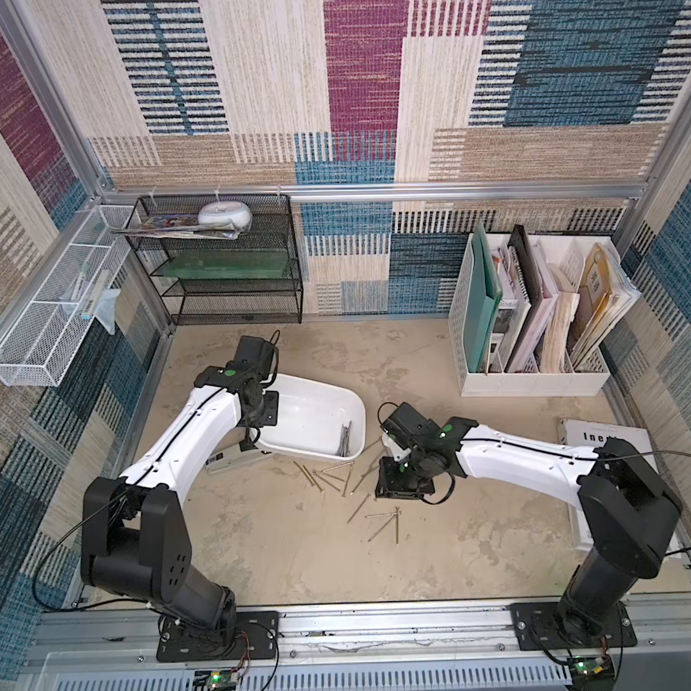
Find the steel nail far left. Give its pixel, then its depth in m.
(295, 463), 0.950 m
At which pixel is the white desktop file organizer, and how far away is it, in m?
(521, 307), 0.894 m
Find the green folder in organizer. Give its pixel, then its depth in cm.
(482, 299), 83.3 cm
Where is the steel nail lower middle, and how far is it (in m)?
(364, 500), 0.904 m
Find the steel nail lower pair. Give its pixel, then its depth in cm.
(397, 511), 88.6 cm
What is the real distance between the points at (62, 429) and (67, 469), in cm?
7.9
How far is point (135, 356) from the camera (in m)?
1.115
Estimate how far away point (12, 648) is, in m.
0.708
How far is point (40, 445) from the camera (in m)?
0.776
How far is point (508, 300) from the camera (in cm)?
91.2
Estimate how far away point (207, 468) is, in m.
0.923
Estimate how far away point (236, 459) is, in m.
0.937
